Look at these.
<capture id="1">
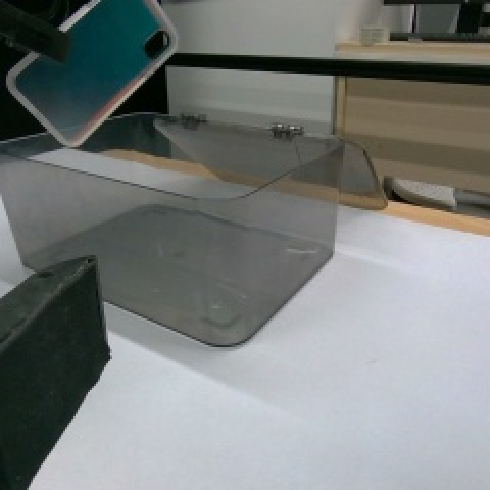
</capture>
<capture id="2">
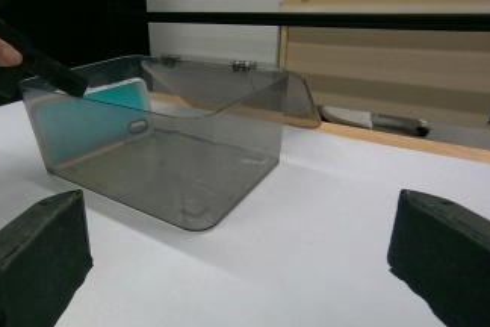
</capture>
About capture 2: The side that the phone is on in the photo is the left.
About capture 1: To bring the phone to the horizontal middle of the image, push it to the right.
